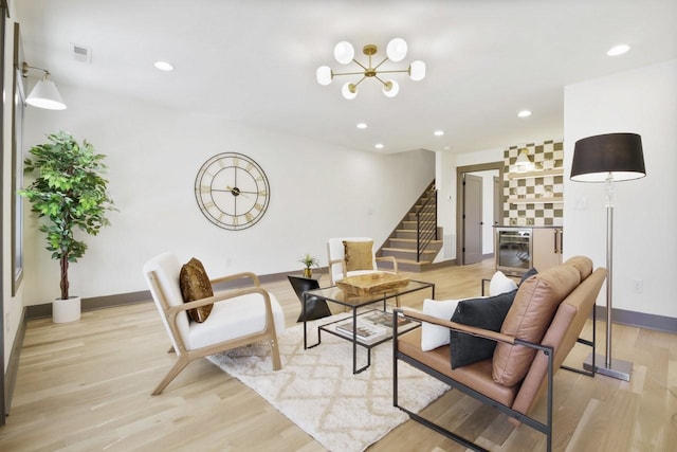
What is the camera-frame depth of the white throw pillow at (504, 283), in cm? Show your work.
Edge pixels: (488, 286), (517, 286)
Physical size across the line of sight: about 16.9 cm
Size in the image = 517 - 488 = 29 px
Focal length: about 310 px
Distance from the camera = focal length * physical size / size in the image = 310 * 16.9 / 29 = 180.7 cm
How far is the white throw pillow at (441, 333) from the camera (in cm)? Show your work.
Edge pixels: (431, 299), (431, 350)
Physical size across the line of sight: about 27.1 cm
Size in the image = 350 - 299 = 51 px
Distance from the camera = focal length * physical size / size in the image = 310 * 27.1 / 51 = 164.7 cm
